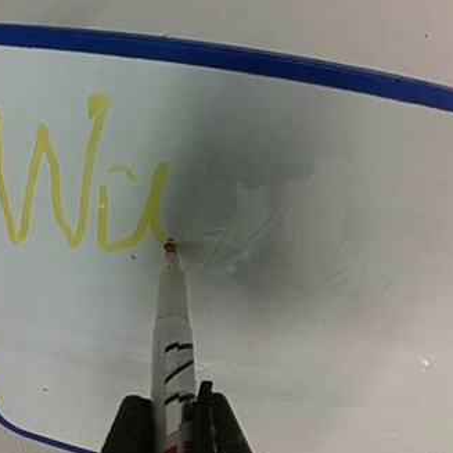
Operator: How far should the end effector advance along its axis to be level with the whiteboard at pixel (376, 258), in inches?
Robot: I'd say 1.9 inches.
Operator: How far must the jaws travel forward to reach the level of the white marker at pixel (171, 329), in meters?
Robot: 0.022 meters in the pointing direction.
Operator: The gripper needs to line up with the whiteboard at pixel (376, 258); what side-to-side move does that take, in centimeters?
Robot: Approximately 6.0 centimeters right.
